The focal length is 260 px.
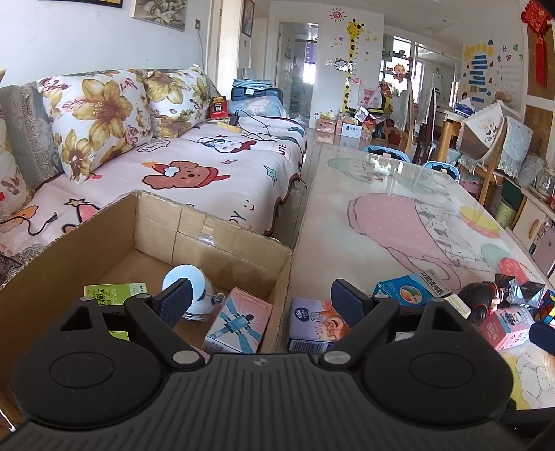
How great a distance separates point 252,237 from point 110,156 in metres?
0.784

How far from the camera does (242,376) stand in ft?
0.175

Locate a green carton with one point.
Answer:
(111, 290)

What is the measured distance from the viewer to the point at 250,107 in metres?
1.666

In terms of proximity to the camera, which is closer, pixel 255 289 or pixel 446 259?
pixel 255 289

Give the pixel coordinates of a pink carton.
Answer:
[239,319]

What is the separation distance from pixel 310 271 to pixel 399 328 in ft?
0.705

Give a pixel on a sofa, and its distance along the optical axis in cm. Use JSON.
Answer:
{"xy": [194, 167], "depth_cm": 83.5}

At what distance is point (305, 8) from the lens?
2.903m

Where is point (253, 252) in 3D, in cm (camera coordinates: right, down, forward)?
(-1.0, 3.0, 25.4)

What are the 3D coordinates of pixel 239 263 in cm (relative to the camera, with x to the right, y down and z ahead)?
(-2.4, 4.2, 26.1)

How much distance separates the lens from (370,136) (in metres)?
3.504

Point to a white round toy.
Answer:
[197,288]

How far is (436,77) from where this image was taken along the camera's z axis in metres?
3.484

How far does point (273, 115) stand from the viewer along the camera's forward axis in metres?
1.662

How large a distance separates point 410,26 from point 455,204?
4230 mm

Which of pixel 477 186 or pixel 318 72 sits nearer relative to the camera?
pixel 477 186

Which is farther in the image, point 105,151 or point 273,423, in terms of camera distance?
point 105,151

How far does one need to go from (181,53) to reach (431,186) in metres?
1.702

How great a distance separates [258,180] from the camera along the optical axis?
80.0cm

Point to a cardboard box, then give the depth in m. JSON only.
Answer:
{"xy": [222, 239], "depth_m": 0.260}

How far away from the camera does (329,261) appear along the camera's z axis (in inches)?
12.48
